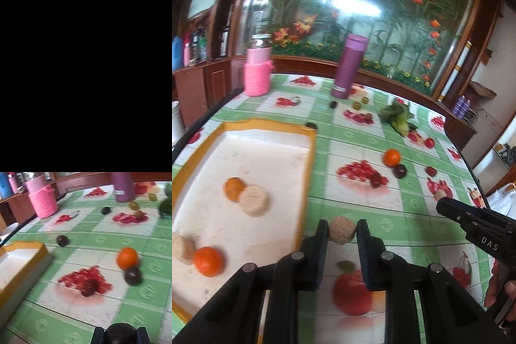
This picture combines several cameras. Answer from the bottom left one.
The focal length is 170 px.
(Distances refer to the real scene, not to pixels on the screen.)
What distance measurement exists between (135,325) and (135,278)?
0.211 ft

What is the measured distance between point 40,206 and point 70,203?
0.126 meters

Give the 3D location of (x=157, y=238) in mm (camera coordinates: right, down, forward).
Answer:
(132, -41, 295)

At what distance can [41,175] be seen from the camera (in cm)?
48.2

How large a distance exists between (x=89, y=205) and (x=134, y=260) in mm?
356

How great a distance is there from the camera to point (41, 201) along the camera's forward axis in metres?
0.517

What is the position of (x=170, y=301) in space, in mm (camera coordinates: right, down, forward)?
(105, 53, 187)

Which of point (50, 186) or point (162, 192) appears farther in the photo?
point (50, 186)

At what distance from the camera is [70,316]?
21.5cm

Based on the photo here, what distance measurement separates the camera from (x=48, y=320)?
22.1 centimetres

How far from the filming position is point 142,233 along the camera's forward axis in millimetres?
321

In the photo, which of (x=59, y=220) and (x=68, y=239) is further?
(x=59, y=220)

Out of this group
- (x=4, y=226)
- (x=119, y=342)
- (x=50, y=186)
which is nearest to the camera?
(x=119, y=342)

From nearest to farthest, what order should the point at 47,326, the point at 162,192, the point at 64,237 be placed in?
1. the point at 47,326
2. the point at 64,237
3. the point at 162,192

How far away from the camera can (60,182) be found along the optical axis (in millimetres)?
1417

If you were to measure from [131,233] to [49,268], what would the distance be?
0.175 metres

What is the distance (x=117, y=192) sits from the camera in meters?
0.470

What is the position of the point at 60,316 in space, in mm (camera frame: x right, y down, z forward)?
(-37, 80, 221)

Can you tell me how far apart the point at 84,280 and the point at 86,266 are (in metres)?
0.034

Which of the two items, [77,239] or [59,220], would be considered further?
[59,220]

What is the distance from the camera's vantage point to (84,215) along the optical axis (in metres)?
0.471

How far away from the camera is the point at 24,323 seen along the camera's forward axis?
231mm

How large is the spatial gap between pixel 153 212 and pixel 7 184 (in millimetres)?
1760
